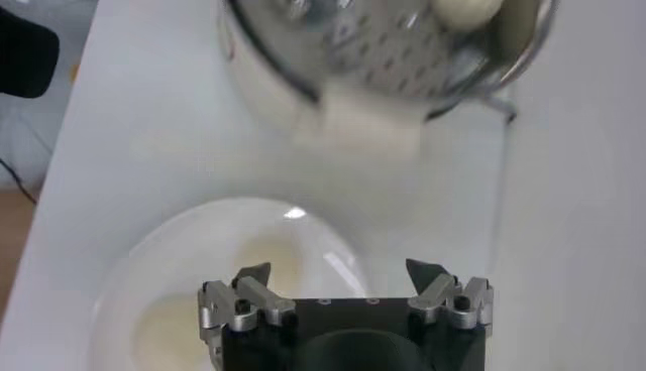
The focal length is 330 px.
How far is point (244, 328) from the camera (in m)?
0.142
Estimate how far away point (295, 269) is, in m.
0.405
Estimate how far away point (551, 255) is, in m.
0.484
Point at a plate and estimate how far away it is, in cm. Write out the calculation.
Location: (234, 233)
Opposite edges: (93, 322), (333, 232)
Size in pixels = sqrt((333 - 93)**2 + (322 - 232)**2) = 256 px
Physical size ~ 26.9 cm
Distance from the camera = focal length * physical size / size in pixels = 330 * 26.9 / 256 = 34.7 cm
